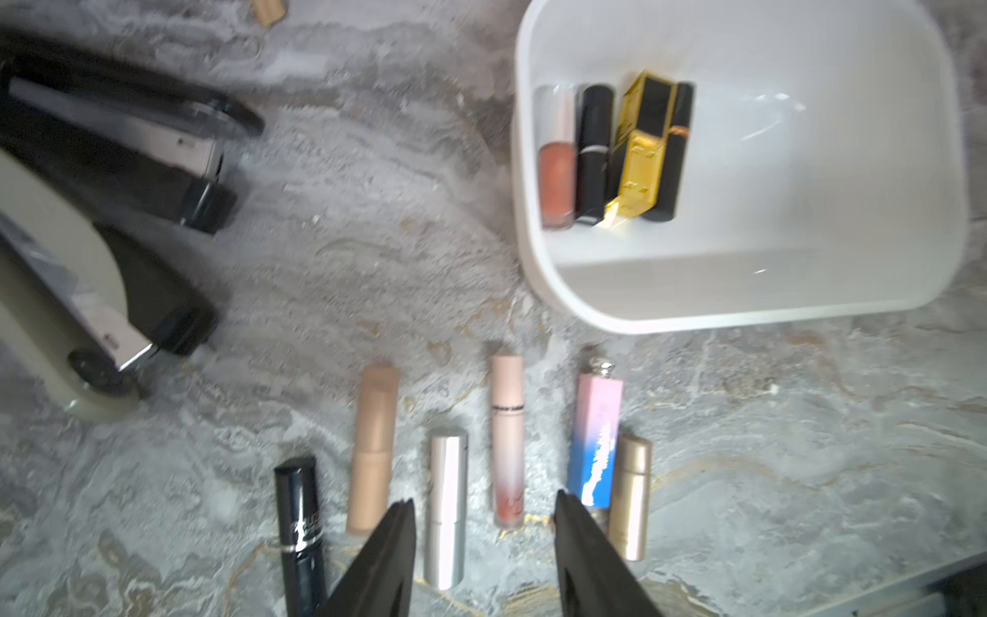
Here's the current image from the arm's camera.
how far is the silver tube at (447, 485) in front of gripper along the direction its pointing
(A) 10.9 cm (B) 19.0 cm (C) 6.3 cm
C
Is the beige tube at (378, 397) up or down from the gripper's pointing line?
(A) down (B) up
A
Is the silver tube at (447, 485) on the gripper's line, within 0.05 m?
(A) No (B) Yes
A
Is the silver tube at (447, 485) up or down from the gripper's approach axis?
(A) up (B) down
B
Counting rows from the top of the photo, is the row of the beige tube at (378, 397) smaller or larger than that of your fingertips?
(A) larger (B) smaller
B
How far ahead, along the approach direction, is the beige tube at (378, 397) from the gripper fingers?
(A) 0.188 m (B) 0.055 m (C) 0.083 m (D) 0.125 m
C
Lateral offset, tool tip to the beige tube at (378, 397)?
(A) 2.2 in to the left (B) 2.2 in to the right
A
